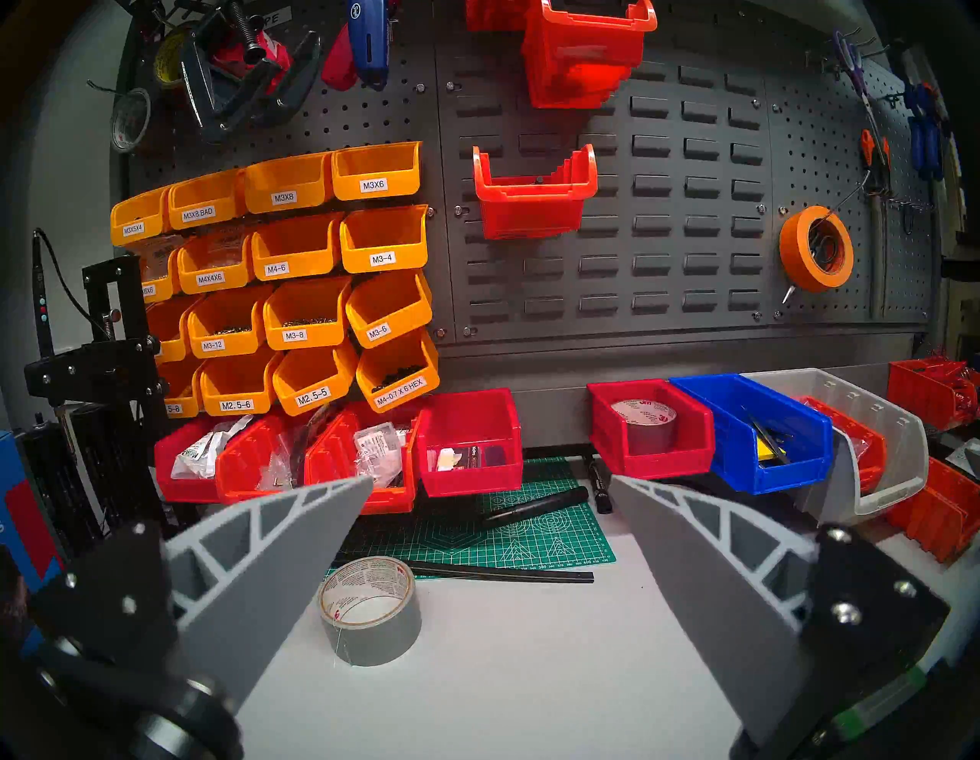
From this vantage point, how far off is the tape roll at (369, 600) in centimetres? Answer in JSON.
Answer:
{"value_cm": 34.8}
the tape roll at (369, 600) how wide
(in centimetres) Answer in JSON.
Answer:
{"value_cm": 8.1}
